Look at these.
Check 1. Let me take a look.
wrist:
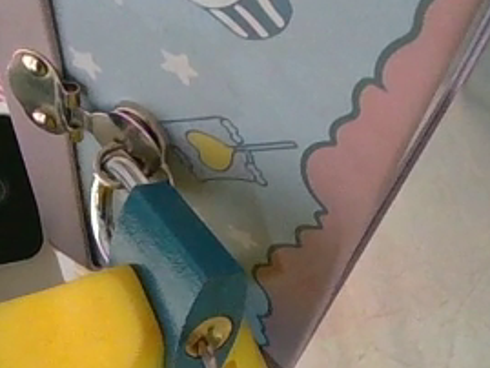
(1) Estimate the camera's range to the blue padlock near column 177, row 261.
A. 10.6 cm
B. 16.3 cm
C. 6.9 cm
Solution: A. 10.6 cm
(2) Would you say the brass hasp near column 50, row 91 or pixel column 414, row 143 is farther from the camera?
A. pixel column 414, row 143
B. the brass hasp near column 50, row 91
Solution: B. the brass hasp near column 50, row 91
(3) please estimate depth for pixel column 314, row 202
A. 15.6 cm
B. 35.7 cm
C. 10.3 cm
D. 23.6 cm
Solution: C. 10.3 cm
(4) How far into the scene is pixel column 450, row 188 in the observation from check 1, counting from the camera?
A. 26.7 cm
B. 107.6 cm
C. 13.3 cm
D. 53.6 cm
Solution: A. 26.7 cm
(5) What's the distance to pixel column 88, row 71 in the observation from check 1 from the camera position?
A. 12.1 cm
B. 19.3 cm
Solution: A. 12.1 cm
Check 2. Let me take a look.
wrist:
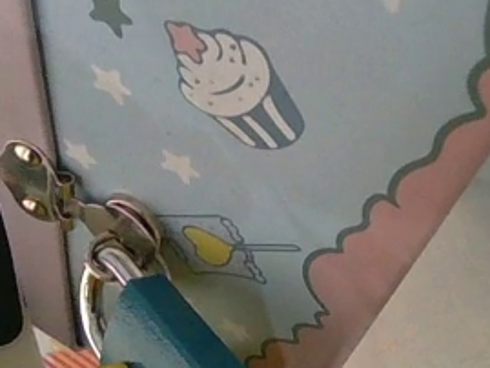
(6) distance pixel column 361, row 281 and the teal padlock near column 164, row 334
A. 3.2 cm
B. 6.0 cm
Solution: A. 3.2 cm
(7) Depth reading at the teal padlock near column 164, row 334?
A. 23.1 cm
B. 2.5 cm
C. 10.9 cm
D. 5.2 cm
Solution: C. 10.9 cm
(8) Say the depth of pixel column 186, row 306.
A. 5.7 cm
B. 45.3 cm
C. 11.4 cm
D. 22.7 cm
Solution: C. 11.4 cm
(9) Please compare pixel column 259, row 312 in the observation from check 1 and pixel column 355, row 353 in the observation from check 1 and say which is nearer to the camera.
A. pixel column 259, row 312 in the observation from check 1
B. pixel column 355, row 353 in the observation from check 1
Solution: A. pixel column 259, row 312 in the observation from check 1
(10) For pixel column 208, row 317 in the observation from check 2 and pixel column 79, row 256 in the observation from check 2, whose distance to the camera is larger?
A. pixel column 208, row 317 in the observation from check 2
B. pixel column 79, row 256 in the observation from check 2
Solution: B. pixel column 79, row 256 in the observation from check 2
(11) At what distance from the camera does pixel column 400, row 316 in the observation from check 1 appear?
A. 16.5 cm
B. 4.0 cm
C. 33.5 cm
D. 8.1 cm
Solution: C. 33.5 cm
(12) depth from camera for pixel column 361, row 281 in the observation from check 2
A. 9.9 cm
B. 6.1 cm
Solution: A. 9.9 cm
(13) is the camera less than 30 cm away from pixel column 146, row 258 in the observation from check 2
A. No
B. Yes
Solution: B. Yes
